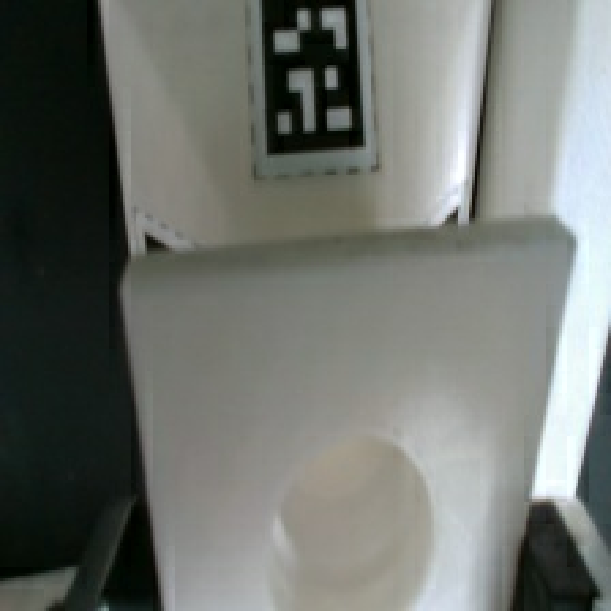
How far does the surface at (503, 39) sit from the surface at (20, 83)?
Approx. 4.5 in
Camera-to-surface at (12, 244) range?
Approx. 4.3 in
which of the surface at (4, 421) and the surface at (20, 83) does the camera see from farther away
The surface at (4, 421)
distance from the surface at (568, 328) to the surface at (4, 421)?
Approx. 5.9 in
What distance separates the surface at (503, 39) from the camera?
Approx. 4.0 in
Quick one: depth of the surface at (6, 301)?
Approx. 4.5 in
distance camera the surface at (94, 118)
Approx. 4.1 in
